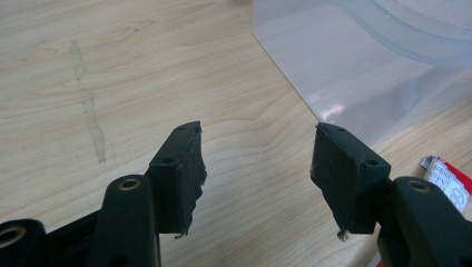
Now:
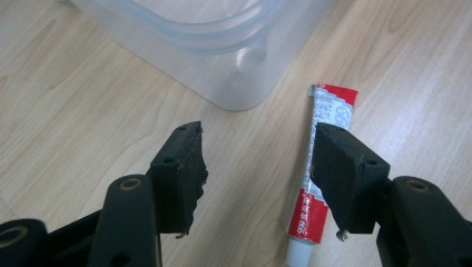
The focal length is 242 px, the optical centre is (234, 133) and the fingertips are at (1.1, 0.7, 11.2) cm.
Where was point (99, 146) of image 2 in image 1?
[201, 106]
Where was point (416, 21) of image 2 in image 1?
out of view
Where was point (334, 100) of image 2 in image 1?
[453, 180]
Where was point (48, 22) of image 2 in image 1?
[208, 2]
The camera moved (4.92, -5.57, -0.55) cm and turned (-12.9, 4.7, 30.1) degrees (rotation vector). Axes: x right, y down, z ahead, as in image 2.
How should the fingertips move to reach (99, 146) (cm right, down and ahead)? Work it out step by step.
Match in image 1: (201, 106)
Lens distortion: small
Without the rotation = (201, 106) rotated by (12.9, -4.7, -30.1) degrees = (155, 77)
Disparity in y = 77 - 146 = -69 px
Pixels from centre = 77 - 133 = -56 px
Depth = (focal length * move down - pixels from centre * move ahead) / disparity = (242 * (-5.57) - (-56) * (-0.55)) / (-69) = (-1347.94 - 30.8) / (-69) = -1378.74 / (-69) = 20.0 cm
Right of the camera = (x - centre x) * depth / focal length = (99 - 234) * 20.0 / 242 = -11.2 cm
Down from the camera = (y - centre y) * depth / focal length = (146 - 133) * 20.0 / 242 = 1.1 cm
Offset = (right, down, depth) - fingertips = (-11.2, 1.1, 20.0) - (1.1, 0.7, 11.2) = (-12.3, 0.4, 8.8) cm
Is that point where the fingertips would close? no
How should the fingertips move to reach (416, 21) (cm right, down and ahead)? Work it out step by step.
Match in image 1: out of view, so can't triangulate
Depth: about 19.0 cm
Right of the camera: about 14.5 cm
Down from the camera: about -8.9 cm
Offset = (right, down, depth) - fingertips = (14.5, -8.9, 19.0) - (1.1, 0.7, 11.2) = (13.4, -9.6, 7.8) cm
Is that point where the fingertips would close? no
